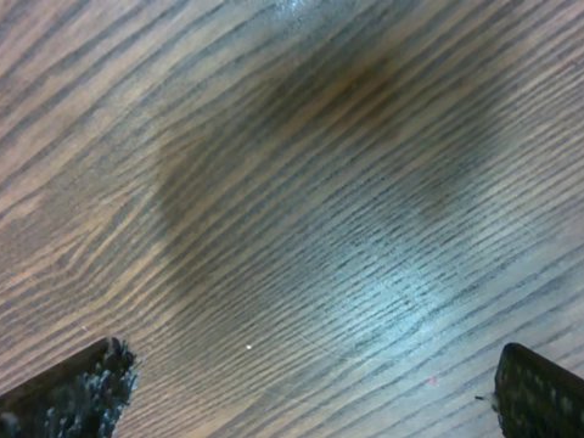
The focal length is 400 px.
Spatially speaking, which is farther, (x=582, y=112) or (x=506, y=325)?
(x=506, y=325)

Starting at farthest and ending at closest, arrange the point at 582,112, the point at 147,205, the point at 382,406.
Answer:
the point at 382,406 > the point at 147,205 > the point at 582,112

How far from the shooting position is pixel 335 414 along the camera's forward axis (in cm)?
16.5

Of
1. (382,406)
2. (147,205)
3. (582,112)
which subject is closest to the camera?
(582,112)

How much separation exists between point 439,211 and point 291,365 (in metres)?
0.083

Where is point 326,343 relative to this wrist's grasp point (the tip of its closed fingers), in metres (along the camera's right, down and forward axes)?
(0.007, 0.013, 0.055)

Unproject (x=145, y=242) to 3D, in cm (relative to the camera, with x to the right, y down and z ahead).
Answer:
(-5.0, 0.8, 13.9)

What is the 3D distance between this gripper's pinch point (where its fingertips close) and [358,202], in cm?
5.3

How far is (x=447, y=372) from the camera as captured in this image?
151 millimetres

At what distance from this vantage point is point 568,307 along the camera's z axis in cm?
13.4

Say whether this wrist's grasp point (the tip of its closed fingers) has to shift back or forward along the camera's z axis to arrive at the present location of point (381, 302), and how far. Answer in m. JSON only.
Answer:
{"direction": "forward", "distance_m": 0.046}

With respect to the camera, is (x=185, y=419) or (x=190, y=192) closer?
(x=190, y=192)

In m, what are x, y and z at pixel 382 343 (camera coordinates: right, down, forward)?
(0.035, 0.047, 0.148)

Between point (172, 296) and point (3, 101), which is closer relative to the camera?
point (3, 101)

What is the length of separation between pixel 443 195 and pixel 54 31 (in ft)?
0.404

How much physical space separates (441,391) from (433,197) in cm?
8.4

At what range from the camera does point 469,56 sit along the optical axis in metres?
0.105

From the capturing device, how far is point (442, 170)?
0.119 meters

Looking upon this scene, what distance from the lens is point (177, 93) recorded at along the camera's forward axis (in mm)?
117

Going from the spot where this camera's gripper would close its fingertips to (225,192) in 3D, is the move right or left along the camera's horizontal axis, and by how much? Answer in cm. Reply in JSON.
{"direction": "left", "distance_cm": 2.7}

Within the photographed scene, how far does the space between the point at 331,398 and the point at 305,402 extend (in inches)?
0.43

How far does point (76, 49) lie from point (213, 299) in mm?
90

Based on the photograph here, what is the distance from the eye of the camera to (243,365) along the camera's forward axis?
0.519ft

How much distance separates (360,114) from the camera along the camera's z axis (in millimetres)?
115

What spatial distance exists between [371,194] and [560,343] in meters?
0.095

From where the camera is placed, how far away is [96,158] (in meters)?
0.128

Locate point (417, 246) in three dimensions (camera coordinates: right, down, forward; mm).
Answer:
(42, 9, 130)
